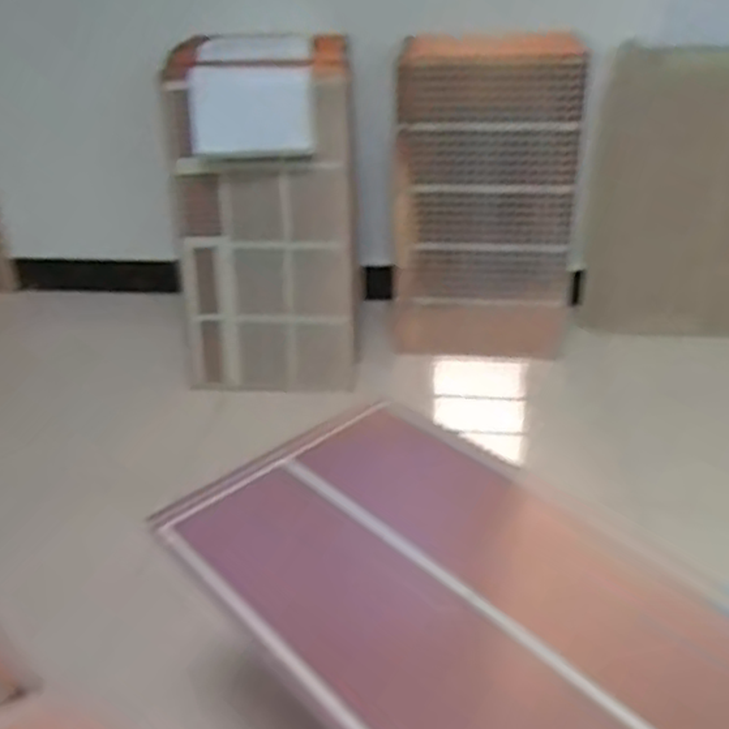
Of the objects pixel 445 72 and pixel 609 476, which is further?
pixel 609 476

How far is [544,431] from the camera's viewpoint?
156.8 cm

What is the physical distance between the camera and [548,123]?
1388 mm

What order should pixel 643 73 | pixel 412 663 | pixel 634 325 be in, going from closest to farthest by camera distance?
pixel 412 663
pixel 643 73
pixel 634 325

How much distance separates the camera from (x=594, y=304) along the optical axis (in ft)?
5.346

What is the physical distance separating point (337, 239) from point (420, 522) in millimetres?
593

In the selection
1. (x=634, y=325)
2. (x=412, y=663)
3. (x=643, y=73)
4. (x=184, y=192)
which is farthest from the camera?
(x=634, y=325)

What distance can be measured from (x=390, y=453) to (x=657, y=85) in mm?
886

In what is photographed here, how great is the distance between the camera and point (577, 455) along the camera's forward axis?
157.9 cm

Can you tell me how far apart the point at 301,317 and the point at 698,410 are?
0.850 m

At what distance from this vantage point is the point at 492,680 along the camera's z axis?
0.846 meters

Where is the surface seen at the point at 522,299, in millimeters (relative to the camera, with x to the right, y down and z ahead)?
(326, -135, 1551)

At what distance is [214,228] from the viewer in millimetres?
1373

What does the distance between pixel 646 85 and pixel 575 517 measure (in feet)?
2.868

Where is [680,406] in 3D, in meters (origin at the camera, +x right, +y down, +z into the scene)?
(0.663, 0.088, 1.572)

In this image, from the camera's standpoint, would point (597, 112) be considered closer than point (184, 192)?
No

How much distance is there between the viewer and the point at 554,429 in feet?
5.177

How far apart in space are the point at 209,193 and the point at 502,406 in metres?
0.728

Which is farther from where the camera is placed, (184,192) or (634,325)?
(634,325)

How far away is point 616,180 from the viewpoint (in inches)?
61.14

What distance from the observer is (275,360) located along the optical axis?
1.466m

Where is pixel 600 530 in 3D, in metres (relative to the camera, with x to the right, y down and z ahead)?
(0.491, 0.345, 1.556)

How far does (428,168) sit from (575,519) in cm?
77.7
